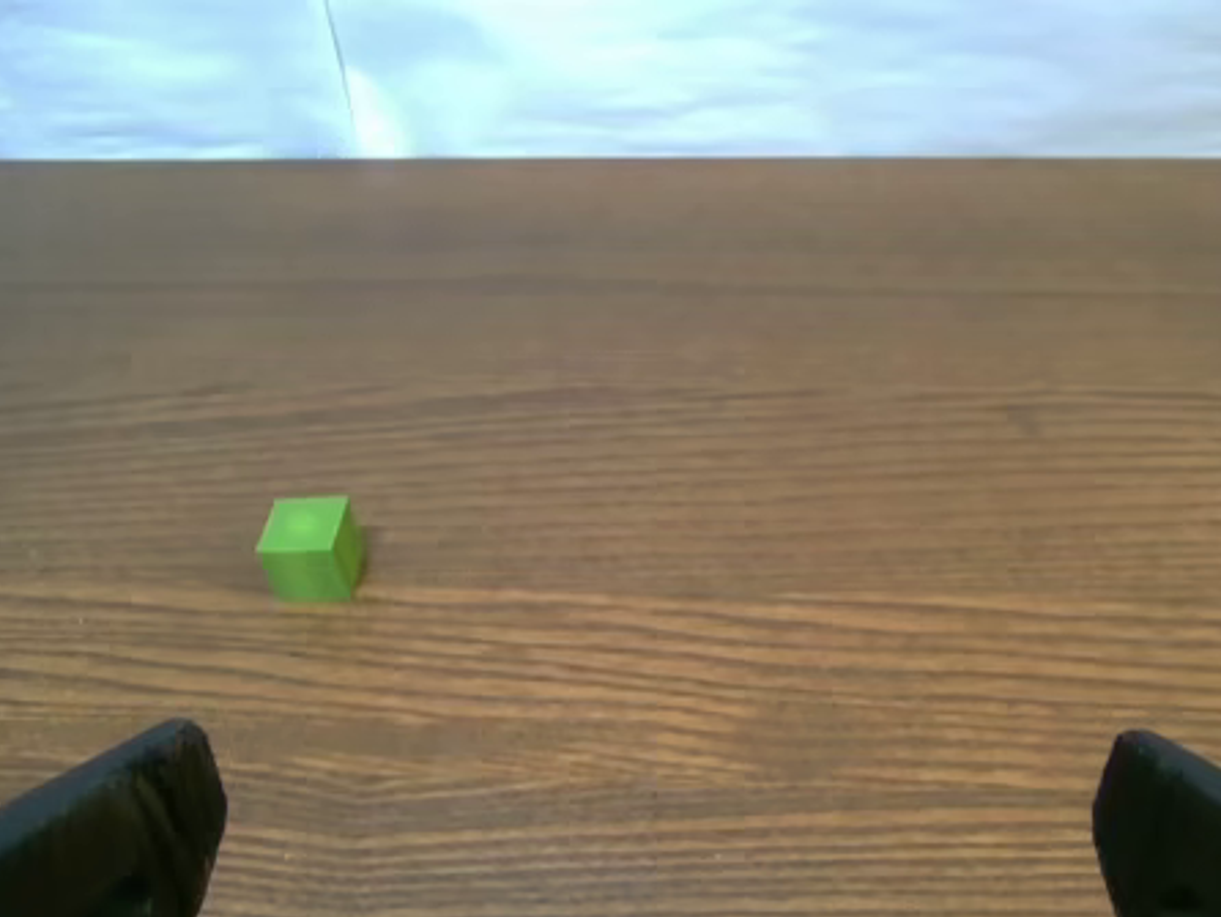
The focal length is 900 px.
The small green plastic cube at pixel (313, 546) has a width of 3 cm.
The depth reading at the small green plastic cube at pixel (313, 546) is 31 cm.
